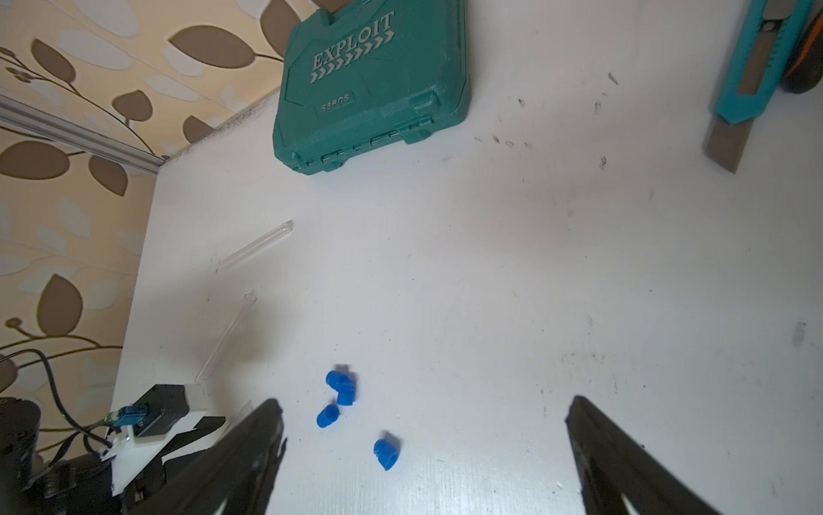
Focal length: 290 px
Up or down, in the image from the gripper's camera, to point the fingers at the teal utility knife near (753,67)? Up
